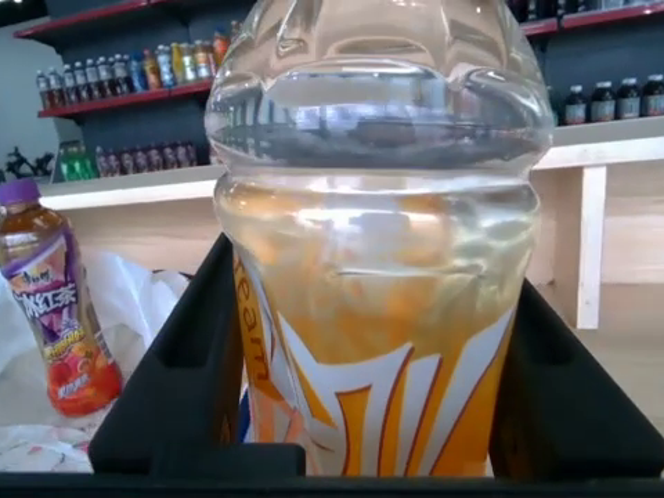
pixel (332, 324) distance from viewpoint (inches) = 3.1
camera range to pixel (3, 242) (inches) = 14.7
pixel (136, 130) z-depth (inches) = 79.4
